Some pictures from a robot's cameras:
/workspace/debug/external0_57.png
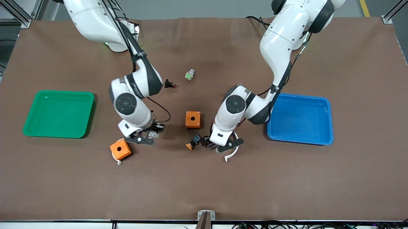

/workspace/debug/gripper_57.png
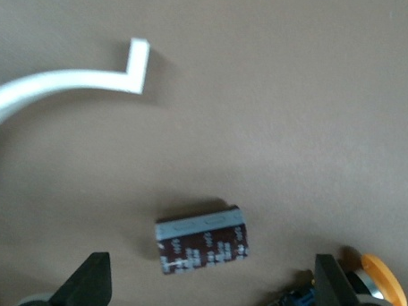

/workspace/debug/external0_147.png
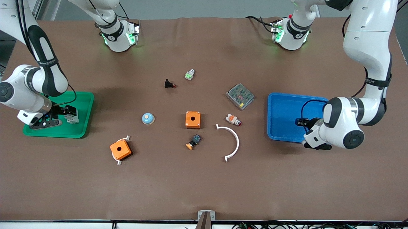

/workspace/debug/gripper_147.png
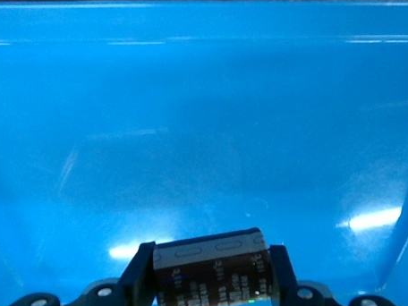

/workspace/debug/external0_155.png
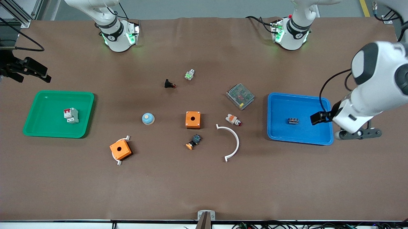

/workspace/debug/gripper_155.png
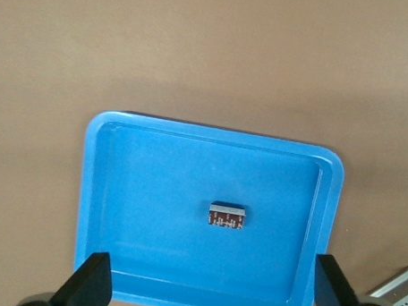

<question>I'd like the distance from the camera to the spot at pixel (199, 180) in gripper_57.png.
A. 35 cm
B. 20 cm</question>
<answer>B. 20 cm</answer>
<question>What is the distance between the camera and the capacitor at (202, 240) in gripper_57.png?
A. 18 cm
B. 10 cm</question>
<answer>A. 18 cm</answer>
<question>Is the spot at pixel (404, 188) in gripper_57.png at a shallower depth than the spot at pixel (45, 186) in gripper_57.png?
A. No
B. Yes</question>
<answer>A. No</answer>
